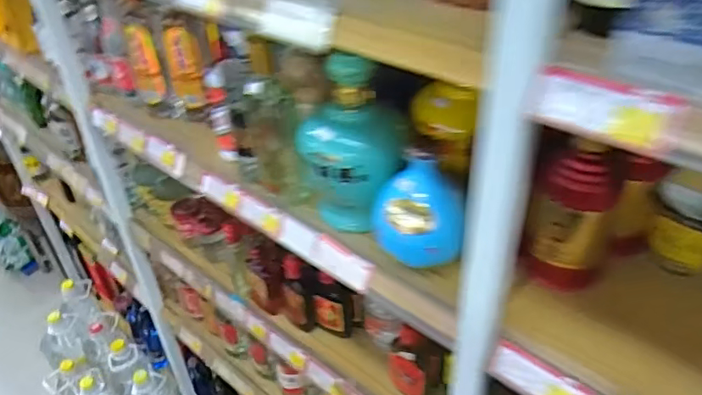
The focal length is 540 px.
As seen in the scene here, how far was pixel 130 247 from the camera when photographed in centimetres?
127.7

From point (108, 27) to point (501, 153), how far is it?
76.8cm

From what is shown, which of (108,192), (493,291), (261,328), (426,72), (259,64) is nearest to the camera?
(426,72)

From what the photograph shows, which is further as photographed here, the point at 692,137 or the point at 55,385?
the point at 55,385

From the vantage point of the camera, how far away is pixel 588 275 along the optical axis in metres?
0.607

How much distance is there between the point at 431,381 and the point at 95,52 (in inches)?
32.36

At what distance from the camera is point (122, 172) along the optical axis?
3.821 feet

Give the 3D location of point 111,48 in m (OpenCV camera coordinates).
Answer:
(-0.414, -0.257, 0.929)

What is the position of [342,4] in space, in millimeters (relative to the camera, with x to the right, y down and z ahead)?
(-7, -176, 491)

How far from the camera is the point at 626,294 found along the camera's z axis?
2.144ft

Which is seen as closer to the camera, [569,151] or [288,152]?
[569,151]

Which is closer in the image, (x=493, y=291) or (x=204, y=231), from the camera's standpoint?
(x=493, y=291)

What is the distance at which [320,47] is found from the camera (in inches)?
19.64

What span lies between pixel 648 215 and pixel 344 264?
0.359m

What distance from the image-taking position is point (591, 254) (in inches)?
23.40

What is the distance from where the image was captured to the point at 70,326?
5.993 feet

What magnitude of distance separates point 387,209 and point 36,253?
6.986ft

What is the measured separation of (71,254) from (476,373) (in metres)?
1.856

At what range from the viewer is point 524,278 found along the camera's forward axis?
23.80 inches

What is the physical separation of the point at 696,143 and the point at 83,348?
195.8 cm

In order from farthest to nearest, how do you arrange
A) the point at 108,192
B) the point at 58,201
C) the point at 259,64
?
1. the point at 58,201
2. the point at 108,192
3. the point at 259,64

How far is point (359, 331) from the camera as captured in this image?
0.941m

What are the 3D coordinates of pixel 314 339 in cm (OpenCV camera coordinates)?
(-6.4, 24.7, 93.8)
